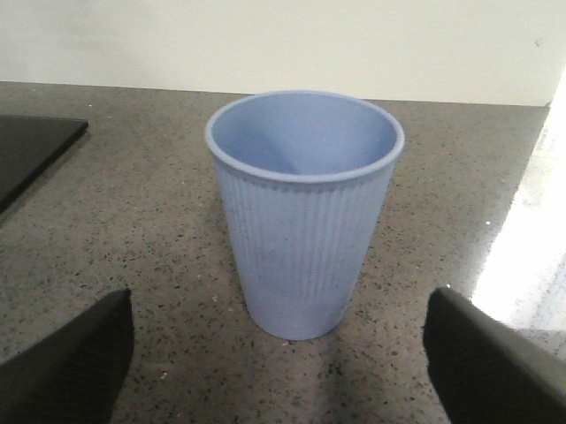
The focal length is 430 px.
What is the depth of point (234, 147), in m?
0.205
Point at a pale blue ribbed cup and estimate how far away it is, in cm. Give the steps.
Pixel: (305, 158)
Edges: (246, 304), (320, 92)
Apparent size = sqrt((320 - 246)**2 + (304 - 92)**2) = 225 px
Actual size ~ 11.3 cm
Depth = focal length * actual size / apparent size = 430 * 11.3 / 225 = 21.6 cm
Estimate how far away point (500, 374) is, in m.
0.082
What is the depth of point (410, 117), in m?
0.441
